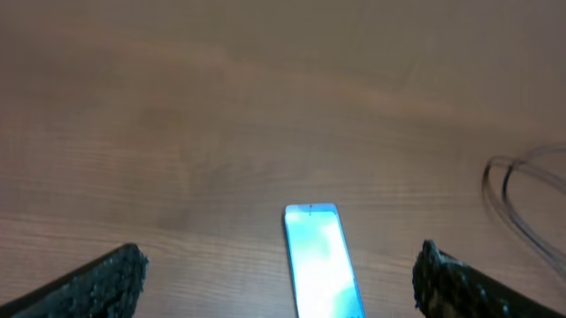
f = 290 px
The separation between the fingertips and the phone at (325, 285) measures 10.5in.
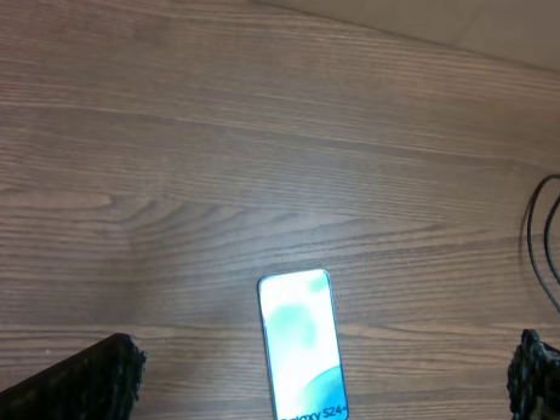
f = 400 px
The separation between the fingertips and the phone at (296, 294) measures 12.7in.
